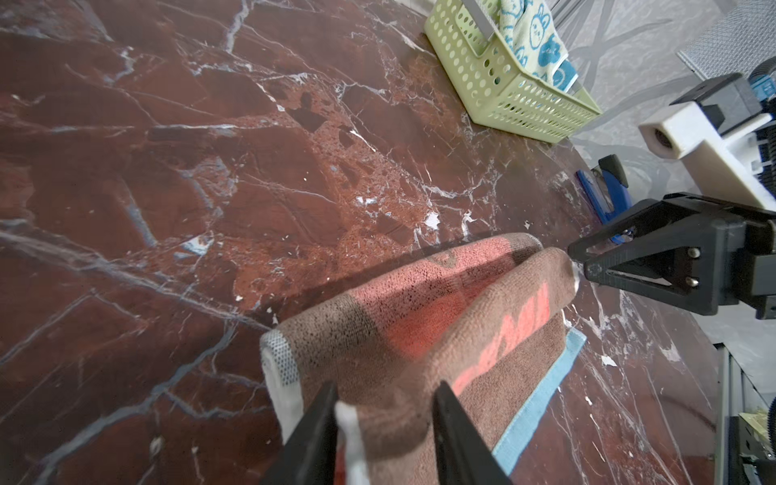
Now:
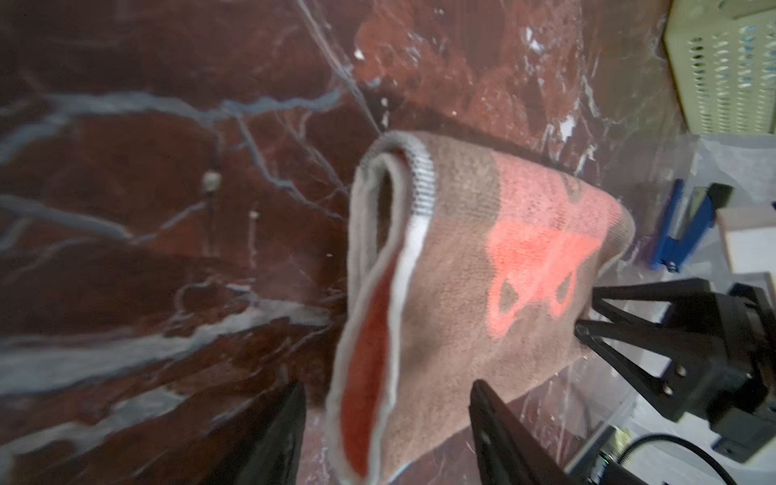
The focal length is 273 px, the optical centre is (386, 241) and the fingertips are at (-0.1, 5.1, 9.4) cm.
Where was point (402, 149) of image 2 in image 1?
[268, 346]
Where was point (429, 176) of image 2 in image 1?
[287, 354]
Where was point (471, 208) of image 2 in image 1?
[341, 343]
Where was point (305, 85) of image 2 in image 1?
[207, 341]
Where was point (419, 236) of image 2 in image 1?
[297, 395]
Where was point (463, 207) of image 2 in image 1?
[332, 348]
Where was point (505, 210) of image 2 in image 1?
[382, 320]
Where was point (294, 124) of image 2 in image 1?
[207, 369]
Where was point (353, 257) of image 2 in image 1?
[284, 431]
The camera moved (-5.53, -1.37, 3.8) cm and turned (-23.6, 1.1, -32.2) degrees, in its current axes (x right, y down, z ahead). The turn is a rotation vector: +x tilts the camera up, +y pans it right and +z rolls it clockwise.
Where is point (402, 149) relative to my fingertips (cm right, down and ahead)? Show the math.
Same point in image 1: (268, 346)
Lens distortion: small
Without the rotation = (268, 346) rotated by (23.6, -1.1, 32.2) degrees = (258, 156)
Disparity in x = 258 - 402 = -144 px
Pixels from centre = 258 - 386 = -128 px
Depth = (focal length * move right - pixels from centre * move ahead) / disparity = (273 * (-5.53) - (-128) * 3.8) / (-144) = (-1509.69 - (-486.4)) / (-144) = -1023.29 / (-144) = 7.1 cm
Right of the camera ≈ 0.4 cm
Down from the camera ≈ -2.2 cm
From the fingertips = (right, down, depth) - fingertips = (0.4, -2.2, 7.1) - (-0.1, 5.1, 9.4) = (0.5, -7.3, -2.3) cm
Between the fingers? no
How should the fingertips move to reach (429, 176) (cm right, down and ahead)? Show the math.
Same point in image 1: (287, 354)
Lens distortion: small
Without the rotation = (287, 354) rotated by (23.6, -1.1, 32.2) degrees = (272, 174)
Disparity in x = 272 - 429 = -157 px
Pixels from centre = 272 - 386 = -114 px
Depth = (focal length * move right - pixels from centre * move ahead) / disparity = (273 * (-5.53) - (-114) * 3.8) / (-157) = (-1509.69 - (-433.2)) / (-157) = -1076.49 / (-157) = 6.9 cm
Right of the camera = (x - centre x) * depth / focal length = (429 - 386) * 6.9 / 273 = 1.1 cm
Down from the camera = (y - centre y) * depth / focal length = (176 - 241) * 6.9 / 273 = -1.6 cm
From the fingertips = (right, down, depth) - fingertips = (1.1, -1.6, 6.9) - (-0.1, 5.1, 9.4) = (1.2, -6.7, -2.5) cm
Between the fingers? no
